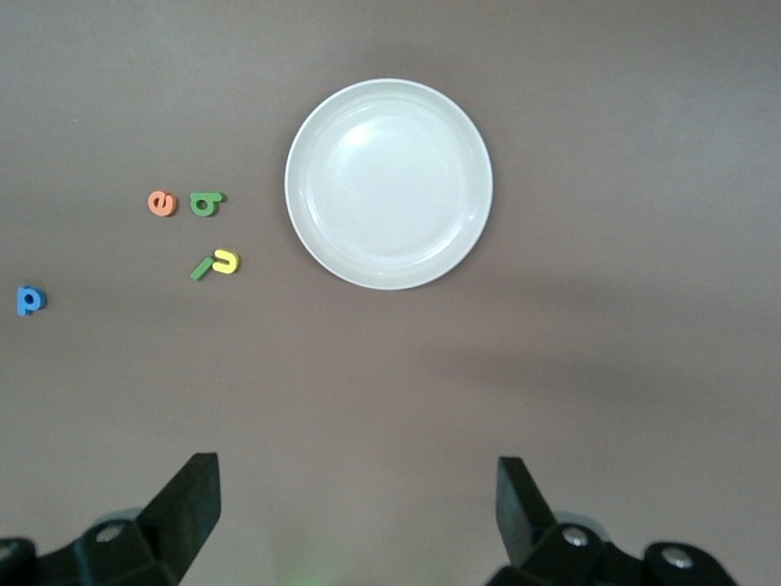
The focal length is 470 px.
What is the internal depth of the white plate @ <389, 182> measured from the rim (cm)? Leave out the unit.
2.2
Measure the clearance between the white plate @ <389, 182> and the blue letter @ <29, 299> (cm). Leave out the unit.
29.8
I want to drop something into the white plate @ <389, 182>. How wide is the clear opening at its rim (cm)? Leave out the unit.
18.8
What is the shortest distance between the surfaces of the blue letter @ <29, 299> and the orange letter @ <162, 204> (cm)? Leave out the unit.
16.4
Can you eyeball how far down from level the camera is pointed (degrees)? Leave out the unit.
75
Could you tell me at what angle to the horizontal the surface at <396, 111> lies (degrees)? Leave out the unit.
17
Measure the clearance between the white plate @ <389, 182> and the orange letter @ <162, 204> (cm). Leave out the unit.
11.9
